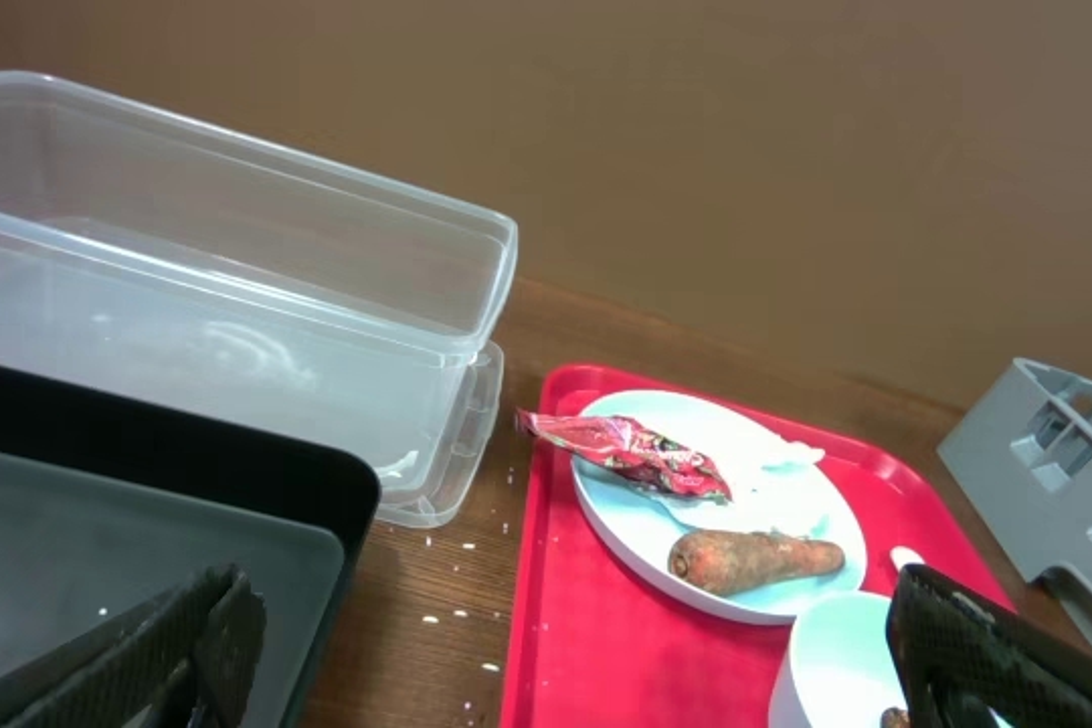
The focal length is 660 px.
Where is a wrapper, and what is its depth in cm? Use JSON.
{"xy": [676, 472], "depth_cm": 37.1}
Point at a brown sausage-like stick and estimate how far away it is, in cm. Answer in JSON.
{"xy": [724, 563], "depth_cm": 31.5}
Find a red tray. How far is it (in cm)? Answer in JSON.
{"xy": [621, 658], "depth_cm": 29.1}
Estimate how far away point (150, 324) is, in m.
0.273
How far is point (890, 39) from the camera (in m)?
0.513
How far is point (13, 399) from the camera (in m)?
0.270
